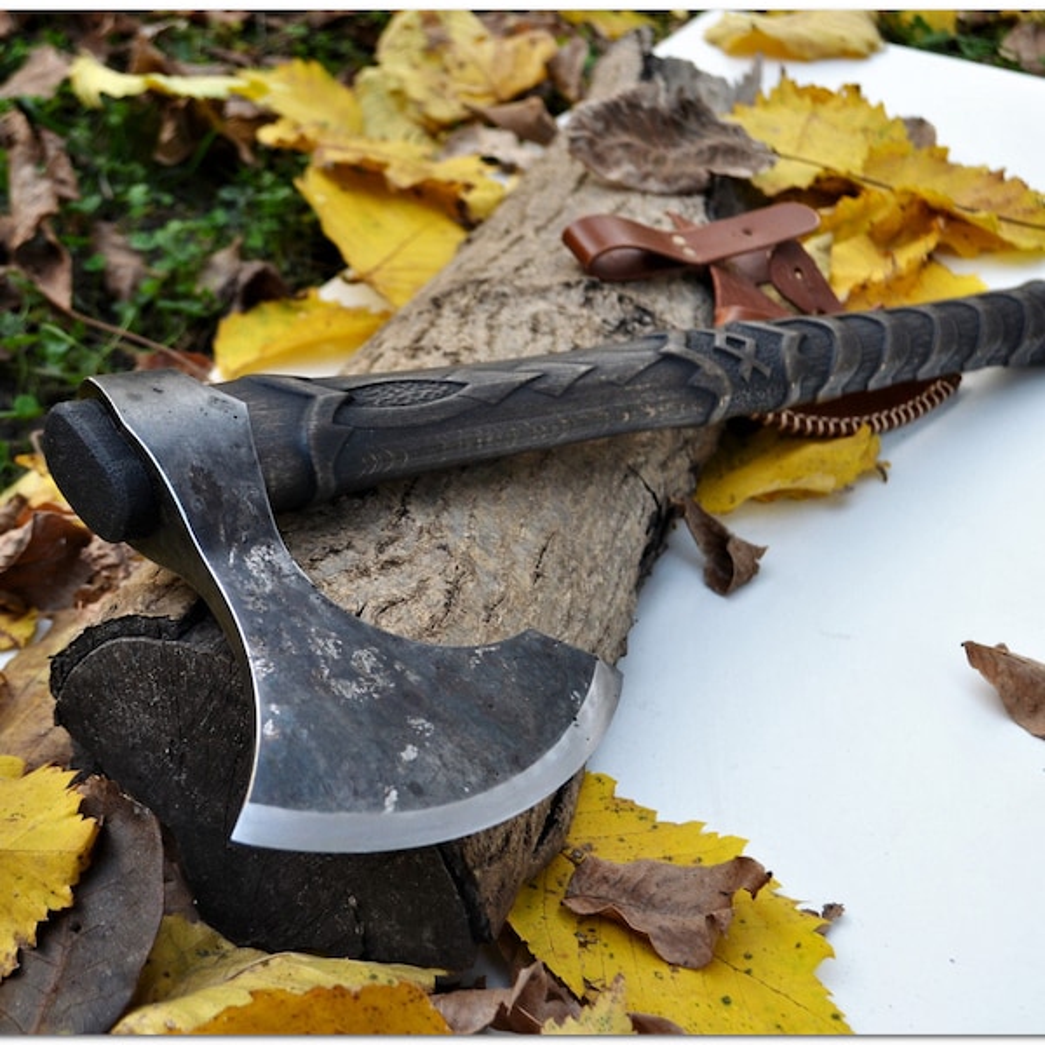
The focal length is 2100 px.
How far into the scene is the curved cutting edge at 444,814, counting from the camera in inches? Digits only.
24.7

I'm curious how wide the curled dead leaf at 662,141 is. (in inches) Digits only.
2.0

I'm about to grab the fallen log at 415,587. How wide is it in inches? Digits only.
5.3

